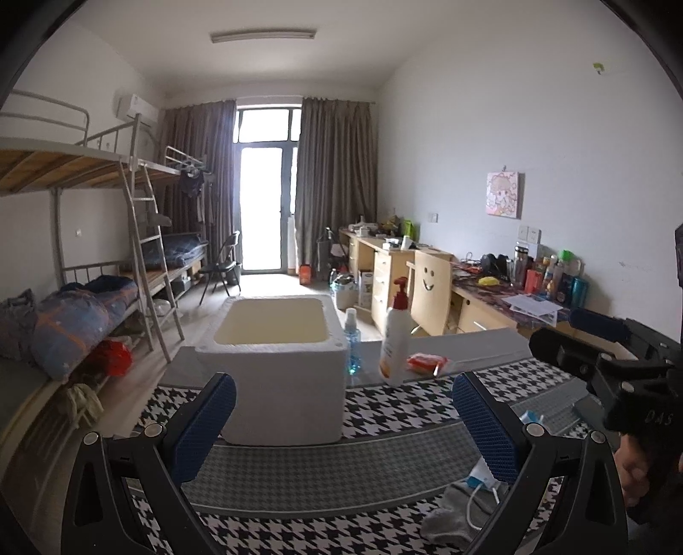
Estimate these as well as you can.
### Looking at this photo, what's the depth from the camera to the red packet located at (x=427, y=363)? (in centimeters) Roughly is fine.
49cm

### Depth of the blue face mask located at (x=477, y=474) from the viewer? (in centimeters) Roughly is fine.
24cm

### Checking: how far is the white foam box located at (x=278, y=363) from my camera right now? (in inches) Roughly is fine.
10in

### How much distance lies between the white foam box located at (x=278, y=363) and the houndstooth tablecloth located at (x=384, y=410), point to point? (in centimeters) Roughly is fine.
22cm

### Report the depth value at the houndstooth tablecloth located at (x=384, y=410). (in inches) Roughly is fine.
16in

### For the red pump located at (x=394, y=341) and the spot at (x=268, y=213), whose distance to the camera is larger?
the spot at (x=268, y=213)

